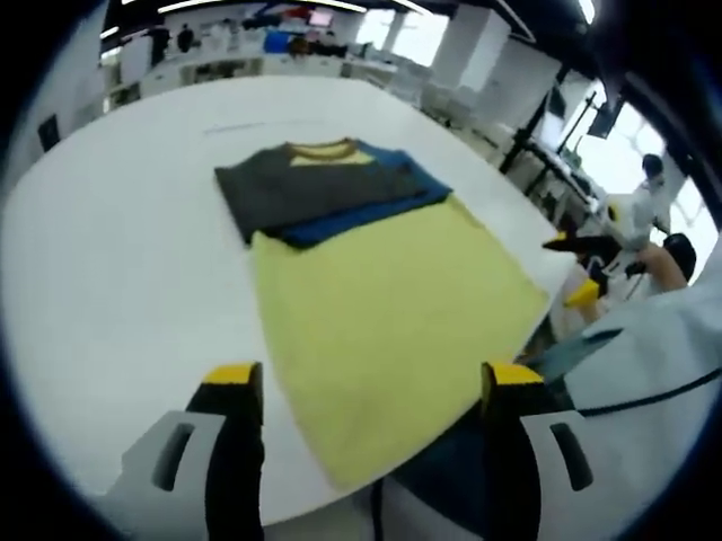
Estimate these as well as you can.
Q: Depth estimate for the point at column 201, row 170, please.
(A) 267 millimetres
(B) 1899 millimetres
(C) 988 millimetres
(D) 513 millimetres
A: (A)
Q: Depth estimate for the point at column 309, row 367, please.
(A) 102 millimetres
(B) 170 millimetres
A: (B)
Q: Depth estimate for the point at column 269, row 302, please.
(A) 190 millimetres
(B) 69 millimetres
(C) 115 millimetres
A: (A)
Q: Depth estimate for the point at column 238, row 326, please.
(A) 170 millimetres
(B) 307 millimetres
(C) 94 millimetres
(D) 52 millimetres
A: (A)
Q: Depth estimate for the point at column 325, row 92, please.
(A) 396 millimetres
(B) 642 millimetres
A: (B)
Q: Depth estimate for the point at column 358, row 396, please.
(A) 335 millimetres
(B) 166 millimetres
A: (B)
